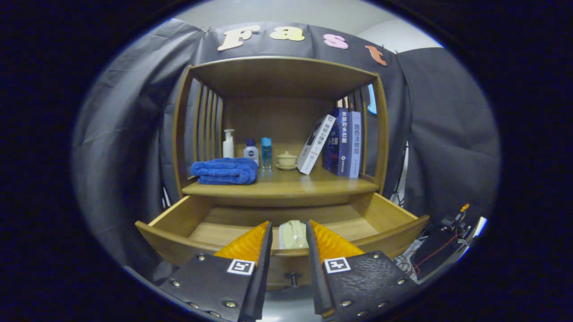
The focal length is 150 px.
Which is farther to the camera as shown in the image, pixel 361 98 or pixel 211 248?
pixel 361 98

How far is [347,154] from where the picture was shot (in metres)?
0.471

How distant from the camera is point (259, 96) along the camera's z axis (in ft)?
1.959

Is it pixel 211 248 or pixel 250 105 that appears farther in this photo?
pixel 250 105

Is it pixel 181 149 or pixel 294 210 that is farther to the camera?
pixel 294 210

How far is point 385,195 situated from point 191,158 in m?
1.325

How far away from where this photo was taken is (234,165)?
0.367m

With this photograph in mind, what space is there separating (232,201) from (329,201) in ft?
1.100

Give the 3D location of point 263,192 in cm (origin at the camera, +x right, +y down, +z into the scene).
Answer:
(-6.2, 6.9, 32.6)

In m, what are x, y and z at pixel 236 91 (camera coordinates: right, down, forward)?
(-0.223, -0.359, 0.499)

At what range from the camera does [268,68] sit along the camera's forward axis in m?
0.330

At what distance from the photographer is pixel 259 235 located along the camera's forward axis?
0.114 metres

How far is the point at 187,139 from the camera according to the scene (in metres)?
0.632

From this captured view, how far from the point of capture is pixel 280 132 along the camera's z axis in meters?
0.649

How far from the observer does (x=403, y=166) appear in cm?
92.3

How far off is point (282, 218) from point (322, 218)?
11.9 centimetres

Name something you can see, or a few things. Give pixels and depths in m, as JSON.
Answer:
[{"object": "folded blue towel", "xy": [225, 171], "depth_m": 0.354}, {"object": "wooden cabinet", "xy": [280, 129], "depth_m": 0.647}, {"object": "lidded cup", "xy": [286, 160], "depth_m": 0.560}, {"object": "countertop", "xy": [286, 184], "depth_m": 0.395}]

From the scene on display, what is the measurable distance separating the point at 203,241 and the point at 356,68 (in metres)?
0.662
